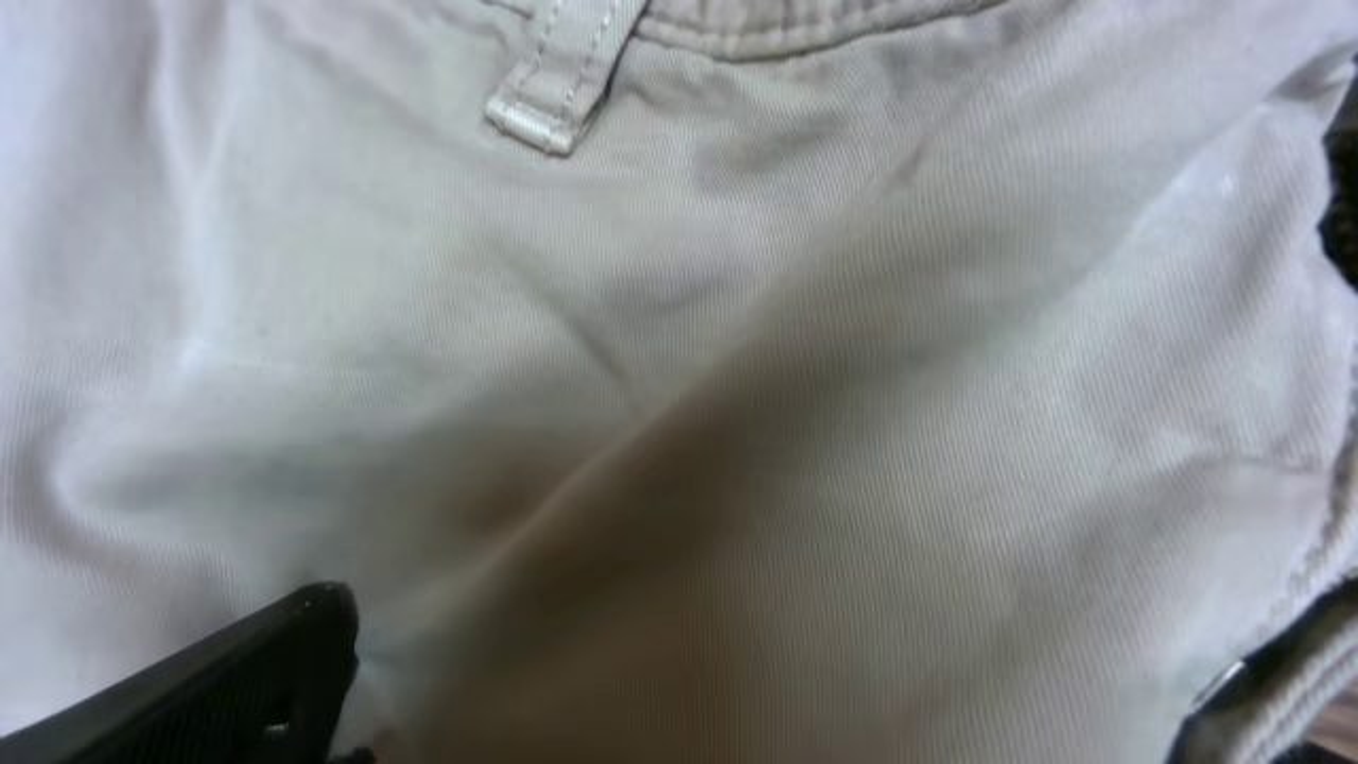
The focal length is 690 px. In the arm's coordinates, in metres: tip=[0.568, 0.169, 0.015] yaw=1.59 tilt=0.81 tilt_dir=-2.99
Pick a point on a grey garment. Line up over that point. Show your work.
Grey garment: pixel (790, 421)
Spot straight below the gripper: (677, 627)
Gap right in the picture ≈ 0.017 m
Gap up in the picture ≈ 0.028 m
Picture right, in the arm's axes = (cos(yaw), sin(yaw)) = (cos(1.59), sin(1.59)) = (-0.019, 1.000)
Picture up, in the arm's axes = (-sin(yaw), cos(yaw)) = (-1.000, -0.019)
Move = gap right × picture right + gap up × picture up = 0.017 × (-0.019, 1.000) + 0.028 × (-1.000, -0.019) = (-0.028, 0.016) m
Target = tip + move = (0.568, 0.169) + (-0.028, 0.016) = (0.540, 0.185) m
Distance to move = √((-0.028)² + 0.016²) = 0.032 m
Lined up to begin with (within 0.02 m)? 0.032 ≥ 0.02, so no
